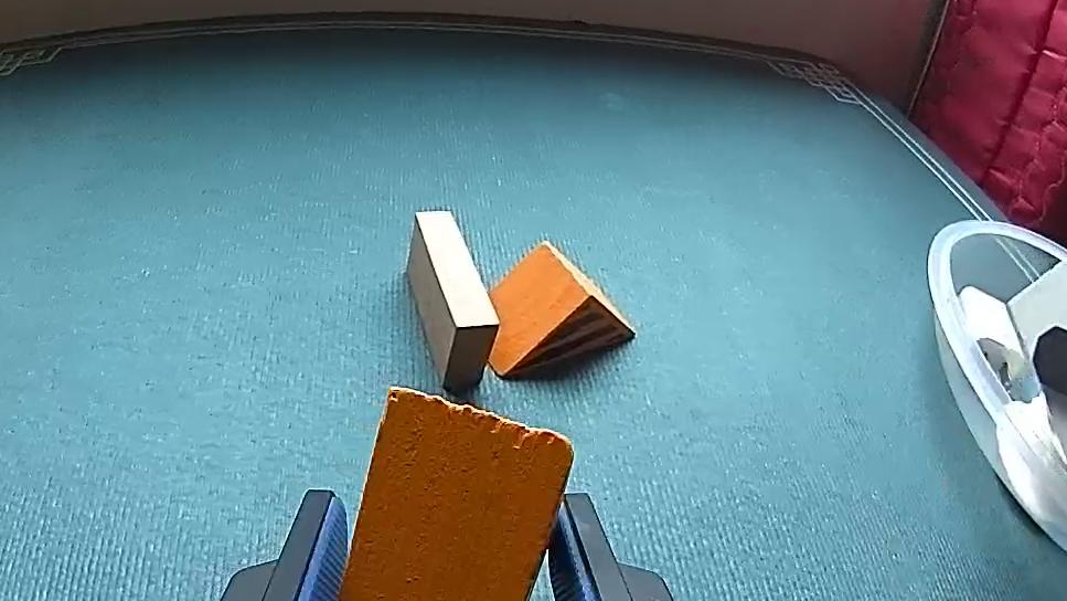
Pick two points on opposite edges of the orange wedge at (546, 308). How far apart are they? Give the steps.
Real size ≈ 4.0 cm
Edge pixels: (525, 254), (567, 362)
Size in pixels = sqrt((567 - 525)^2 + (362 - 254)^2) = 116 px
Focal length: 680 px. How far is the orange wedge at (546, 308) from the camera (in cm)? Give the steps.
Depth = focal length * real size / size in pixels = 680 * 4.0 / 116 = 23.4 cm
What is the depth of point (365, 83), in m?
0.374
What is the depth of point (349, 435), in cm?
20.3
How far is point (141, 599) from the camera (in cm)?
15.7
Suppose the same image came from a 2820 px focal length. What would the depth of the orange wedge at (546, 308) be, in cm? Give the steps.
Depth = focal length * real size / size in pixels = 2820 * 4.0 / 116 = 97.2 cm
